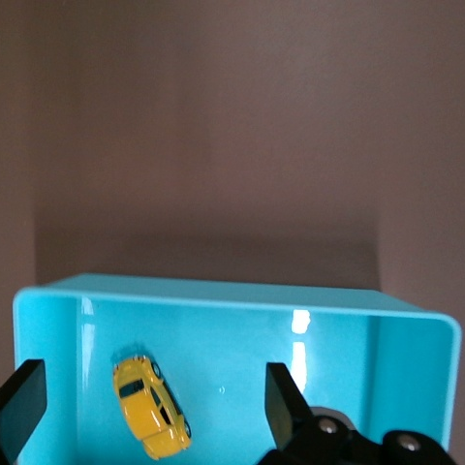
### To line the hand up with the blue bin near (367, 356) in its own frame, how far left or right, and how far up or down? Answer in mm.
right: 192 mm, down: 82 mm

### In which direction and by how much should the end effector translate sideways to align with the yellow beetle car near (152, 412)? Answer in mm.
left: 17 mm

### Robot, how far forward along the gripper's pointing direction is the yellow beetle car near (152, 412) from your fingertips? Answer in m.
0.177 m

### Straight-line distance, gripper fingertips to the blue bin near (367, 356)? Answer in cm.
28.2 cm

